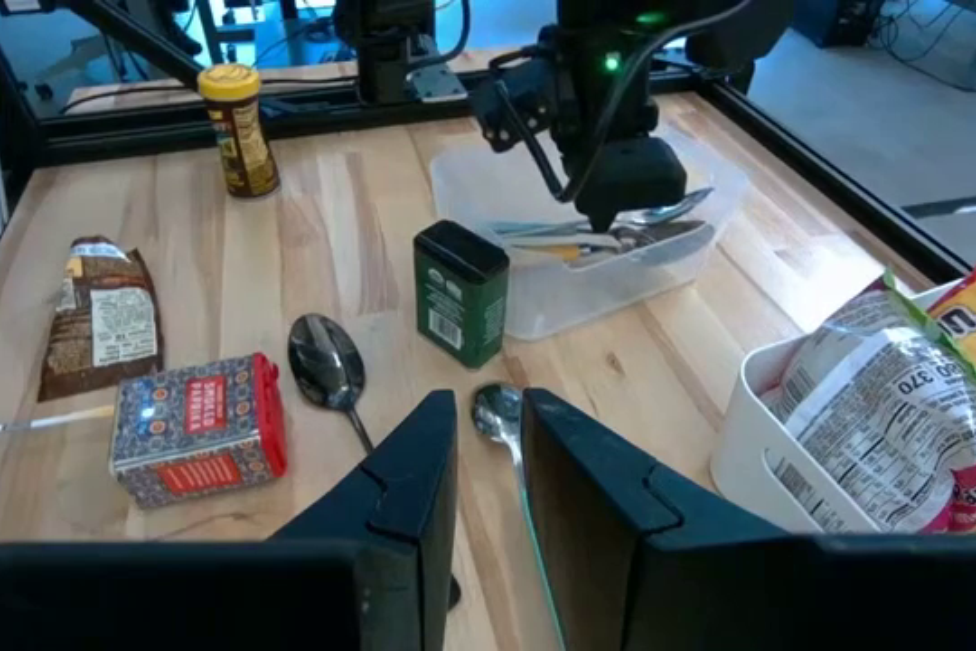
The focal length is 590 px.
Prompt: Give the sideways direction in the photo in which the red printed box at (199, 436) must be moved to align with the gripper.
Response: Right

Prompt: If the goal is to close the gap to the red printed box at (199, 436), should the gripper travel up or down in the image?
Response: Down

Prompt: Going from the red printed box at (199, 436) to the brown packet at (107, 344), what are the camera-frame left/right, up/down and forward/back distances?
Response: Left: 4.0 inches, up: 1.7 inches and forward: 3.7 inches

